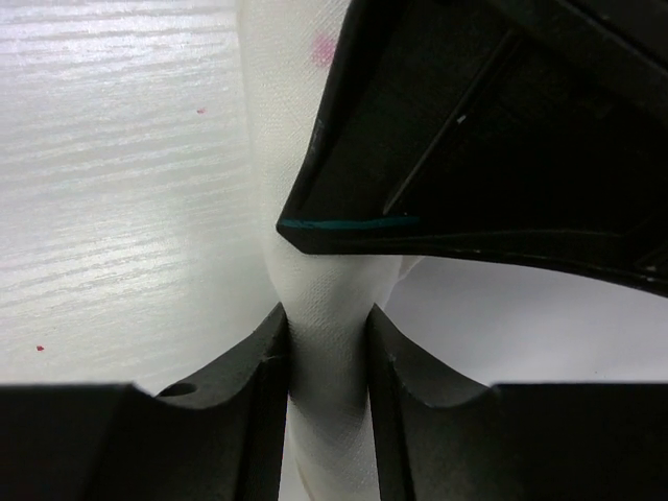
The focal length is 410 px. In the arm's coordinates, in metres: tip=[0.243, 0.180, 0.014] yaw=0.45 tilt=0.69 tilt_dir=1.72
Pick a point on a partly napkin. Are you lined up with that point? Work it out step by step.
Partly napkin: at (328, 292)
Spot straight below the gripper: (326, 308)
Offset right in the picture ≈ -0.007 m
Offset up in the picture ≈ 0.016 m
Picture right, in the arm's axes = (cos(yaw), sin(yaw)) = (cos(0.45), sin(0.45)) = (0.900, 0.435)
Picture up, in the arm's axes = (-sin(yaw), cos(yaw)) = (-0.435, 0.900)
Move = offset right * picture right + offset up * picture up = -0.007 * (0.900, 0.435) + 0.016 * (-0.435, 0.900) = (-0.013, 0.011) m
New position = tip + move = (0.243, 0.180) + (-0.013, 0.011) = (0.230, 0.191) m
Distance to move = sqrt((-0.013)^2 + 0.011^2) = 0.017 m
Lined up (within 0.02 m)? 0.017 < 0.02, so yes
